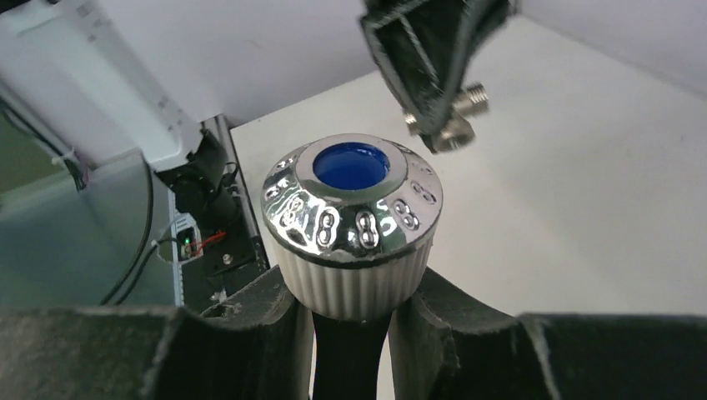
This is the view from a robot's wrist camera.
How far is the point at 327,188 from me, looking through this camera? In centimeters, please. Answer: 7.3 centimeters
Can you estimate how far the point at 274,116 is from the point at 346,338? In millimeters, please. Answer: 704 millimeters
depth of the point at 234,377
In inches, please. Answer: 1.8 inches
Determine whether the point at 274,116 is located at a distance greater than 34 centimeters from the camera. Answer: yes
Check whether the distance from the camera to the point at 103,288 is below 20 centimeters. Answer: no
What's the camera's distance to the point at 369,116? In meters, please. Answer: 0.683 meters
